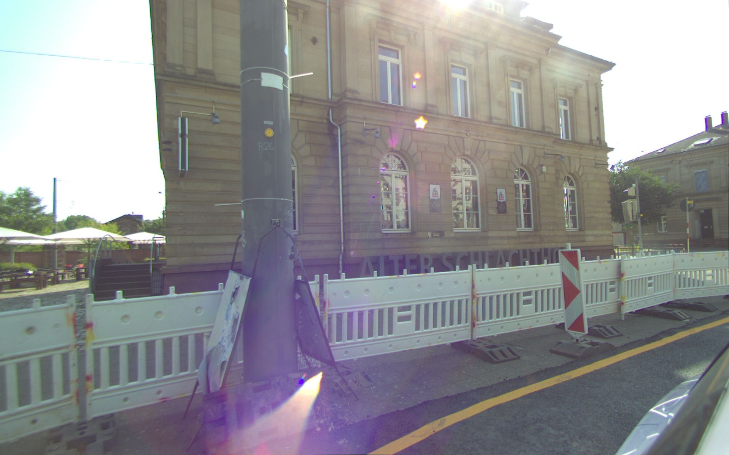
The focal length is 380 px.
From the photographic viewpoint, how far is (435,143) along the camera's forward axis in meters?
13.9

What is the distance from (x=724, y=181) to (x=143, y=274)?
161 feet

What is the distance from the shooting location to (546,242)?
1647 cm

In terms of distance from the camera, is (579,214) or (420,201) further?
(579,214)

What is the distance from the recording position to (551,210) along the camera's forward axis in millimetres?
16661

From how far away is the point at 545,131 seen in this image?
16.5 meters

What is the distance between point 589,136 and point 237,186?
701 inches

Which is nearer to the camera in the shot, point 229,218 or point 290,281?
point 229,218

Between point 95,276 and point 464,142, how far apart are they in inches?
500

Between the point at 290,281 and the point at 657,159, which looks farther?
the point at 657,159

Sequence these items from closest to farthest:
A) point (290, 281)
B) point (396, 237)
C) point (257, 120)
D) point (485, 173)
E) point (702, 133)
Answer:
point (257, 120), point (290, 281), point (396, 237), point (485, 173), point (702, 133)

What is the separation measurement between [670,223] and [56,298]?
55326mm

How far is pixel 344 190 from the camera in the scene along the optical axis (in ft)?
41.0

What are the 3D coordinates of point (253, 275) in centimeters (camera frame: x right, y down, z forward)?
(-310, 146, 1104)

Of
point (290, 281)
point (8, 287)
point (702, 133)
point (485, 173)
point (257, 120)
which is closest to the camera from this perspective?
point (257, 120)

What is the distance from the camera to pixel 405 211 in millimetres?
14099

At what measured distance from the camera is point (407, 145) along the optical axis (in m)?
13.3

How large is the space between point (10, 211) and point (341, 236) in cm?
4074

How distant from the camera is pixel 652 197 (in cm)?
3640

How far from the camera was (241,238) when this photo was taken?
11.0 m

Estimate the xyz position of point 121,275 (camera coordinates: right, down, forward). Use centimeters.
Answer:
(-659, 140, 1043)

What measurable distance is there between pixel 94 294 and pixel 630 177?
43145 millimetres

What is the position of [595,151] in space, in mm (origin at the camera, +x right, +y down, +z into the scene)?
(12070, -3547, 19323)
